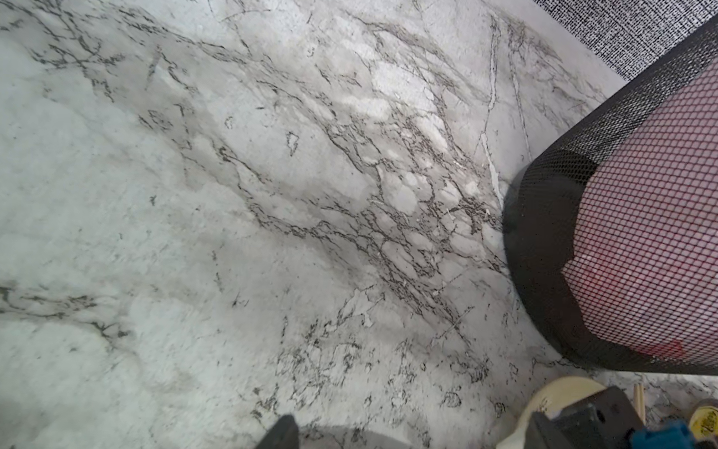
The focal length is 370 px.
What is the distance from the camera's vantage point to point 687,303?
18.0 centimetres

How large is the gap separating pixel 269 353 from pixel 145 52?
172 millimetres

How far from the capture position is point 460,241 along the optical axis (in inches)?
10.57

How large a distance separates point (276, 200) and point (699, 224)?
224 mm

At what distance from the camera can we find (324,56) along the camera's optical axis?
274mm

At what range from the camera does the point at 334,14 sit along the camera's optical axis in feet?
0.953

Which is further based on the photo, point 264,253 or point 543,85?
point 543,85

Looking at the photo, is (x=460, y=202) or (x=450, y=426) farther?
(x=460, y=202)

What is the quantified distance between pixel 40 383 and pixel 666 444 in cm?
23.3

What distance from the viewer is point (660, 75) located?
0.700 feet

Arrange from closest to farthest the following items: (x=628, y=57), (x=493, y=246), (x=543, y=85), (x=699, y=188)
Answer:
(x=699, y=188) → (x=493, y=246) → (x=543, y=85) → (x=628, y=57)

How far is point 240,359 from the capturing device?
19.4 centimetres

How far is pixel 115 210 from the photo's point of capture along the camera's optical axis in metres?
0.196

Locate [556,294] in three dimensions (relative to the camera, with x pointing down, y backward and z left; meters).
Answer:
(0.046, -0.245, -0.139)

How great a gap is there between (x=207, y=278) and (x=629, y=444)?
19.1 centimetres

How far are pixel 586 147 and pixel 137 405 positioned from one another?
0.982 ft

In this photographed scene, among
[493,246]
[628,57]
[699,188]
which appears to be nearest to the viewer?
[699,188]

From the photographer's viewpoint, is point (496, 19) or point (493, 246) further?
point (496, 19)

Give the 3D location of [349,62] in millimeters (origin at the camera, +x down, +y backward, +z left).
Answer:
(-114, -282, 5)

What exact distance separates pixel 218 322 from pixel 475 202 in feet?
0.645

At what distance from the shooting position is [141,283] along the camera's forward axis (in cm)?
19.0

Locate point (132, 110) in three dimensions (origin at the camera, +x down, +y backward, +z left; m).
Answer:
(-0.057, -0.213, 0.118)

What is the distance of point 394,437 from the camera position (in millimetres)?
208
